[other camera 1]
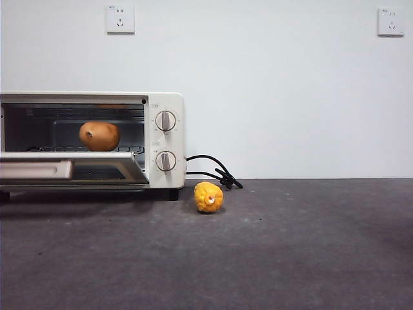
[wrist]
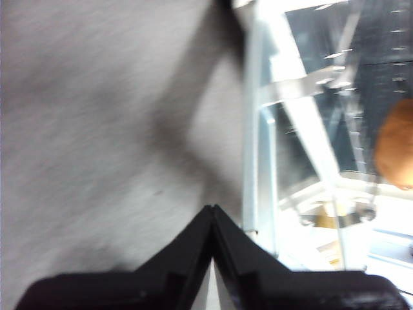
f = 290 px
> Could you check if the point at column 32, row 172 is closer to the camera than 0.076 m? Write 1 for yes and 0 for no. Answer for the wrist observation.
0
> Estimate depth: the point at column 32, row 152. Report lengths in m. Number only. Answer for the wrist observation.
0.136
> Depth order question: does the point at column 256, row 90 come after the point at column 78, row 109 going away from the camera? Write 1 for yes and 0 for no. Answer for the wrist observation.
1
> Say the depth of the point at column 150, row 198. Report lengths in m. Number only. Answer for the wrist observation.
0.195
